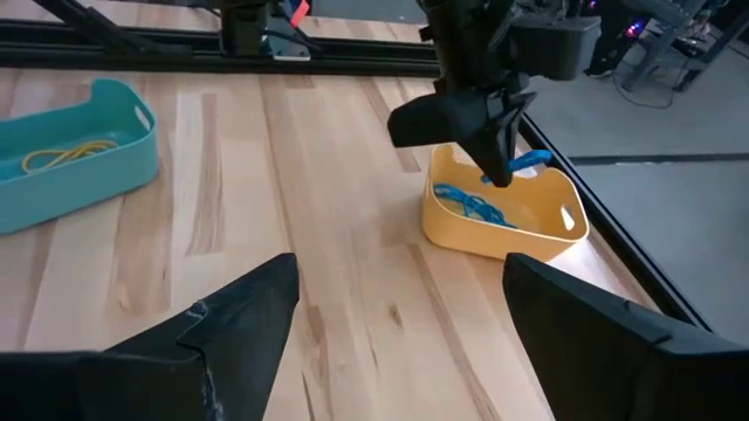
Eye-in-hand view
The blue basket near (45, 193), when compared with the yellow basket near (540, 205) in the photo, sits on the left.
toward the blue basket near (45, 193), the camera-relative depth direction for the yellow basket near (540, 205): closer
